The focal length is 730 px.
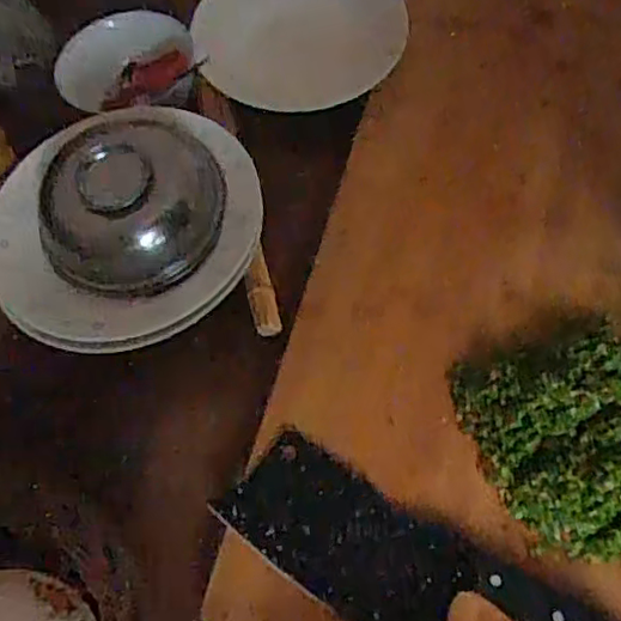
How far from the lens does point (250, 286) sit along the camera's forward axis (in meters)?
0.556

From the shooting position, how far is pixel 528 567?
468mm

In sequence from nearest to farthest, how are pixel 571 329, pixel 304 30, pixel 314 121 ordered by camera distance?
pixel 571 329 < pixel 314 121 < pixel 304 30

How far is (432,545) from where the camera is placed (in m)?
0.481

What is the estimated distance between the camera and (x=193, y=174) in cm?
53.5

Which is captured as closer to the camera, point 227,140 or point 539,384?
point 539,384

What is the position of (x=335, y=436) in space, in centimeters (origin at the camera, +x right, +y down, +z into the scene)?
(1.8, 8.7, 51.7)

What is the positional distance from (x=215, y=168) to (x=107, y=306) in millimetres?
129

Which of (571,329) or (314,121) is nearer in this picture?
(571,329)

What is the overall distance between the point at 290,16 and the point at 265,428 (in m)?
0.462

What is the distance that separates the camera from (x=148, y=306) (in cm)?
52.7

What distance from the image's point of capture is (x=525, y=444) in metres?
0.486

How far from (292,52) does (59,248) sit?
0.413 m

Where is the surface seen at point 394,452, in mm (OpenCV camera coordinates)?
(59, 98, 510)

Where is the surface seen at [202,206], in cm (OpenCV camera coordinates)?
(-7.9, -7.7, 53.4)

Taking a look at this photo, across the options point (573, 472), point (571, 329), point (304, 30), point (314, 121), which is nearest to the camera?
point (573, 472)

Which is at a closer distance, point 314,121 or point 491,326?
point 491,326

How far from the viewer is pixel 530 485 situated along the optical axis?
0.478 m

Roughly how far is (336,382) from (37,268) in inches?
9.25

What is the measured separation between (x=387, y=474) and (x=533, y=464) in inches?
3.85

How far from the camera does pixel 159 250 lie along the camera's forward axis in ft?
1.737

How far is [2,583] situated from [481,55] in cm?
53.7

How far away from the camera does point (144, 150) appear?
0.523 metres
